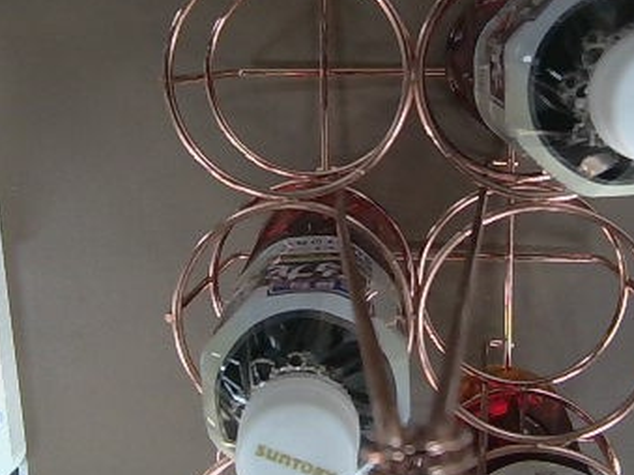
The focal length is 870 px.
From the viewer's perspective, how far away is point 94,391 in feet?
1.552

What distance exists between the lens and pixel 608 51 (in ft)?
0.640

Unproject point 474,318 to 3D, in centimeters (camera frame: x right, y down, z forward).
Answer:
(7.7, 4.0, 42.5)

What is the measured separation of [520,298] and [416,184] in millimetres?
75

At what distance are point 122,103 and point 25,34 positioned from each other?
0.196ft

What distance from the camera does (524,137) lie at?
231 mm

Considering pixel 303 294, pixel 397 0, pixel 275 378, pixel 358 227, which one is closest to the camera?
pixel 275 378

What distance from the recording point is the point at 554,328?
16.57 inches

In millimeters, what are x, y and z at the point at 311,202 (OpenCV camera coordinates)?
(-2, -15, 369)

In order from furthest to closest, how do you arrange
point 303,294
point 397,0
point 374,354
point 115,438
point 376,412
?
point 115,438 → point 397,0 → point 303,294 → point 374,354 → point 376,412

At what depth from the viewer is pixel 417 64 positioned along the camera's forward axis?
38.9cm

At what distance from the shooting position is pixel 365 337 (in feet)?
0.669

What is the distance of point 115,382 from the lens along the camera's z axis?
0.470 m

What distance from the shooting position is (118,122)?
0.435m

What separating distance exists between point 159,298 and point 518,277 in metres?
0.181

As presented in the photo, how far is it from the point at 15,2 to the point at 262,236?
18.3cm

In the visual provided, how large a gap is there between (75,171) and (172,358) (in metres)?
0.108

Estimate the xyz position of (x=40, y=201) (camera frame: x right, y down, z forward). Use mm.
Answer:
(-142, -19, 453)

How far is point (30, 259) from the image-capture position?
0.462 meters

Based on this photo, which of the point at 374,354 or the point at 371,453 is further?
the point at 371,453

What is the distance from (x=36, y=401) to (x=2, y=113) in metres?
0.155

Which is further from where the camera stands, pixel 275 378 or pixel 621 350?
pixel 621 350

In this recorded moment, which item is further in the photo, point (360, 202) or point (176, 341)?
point (176, 341)
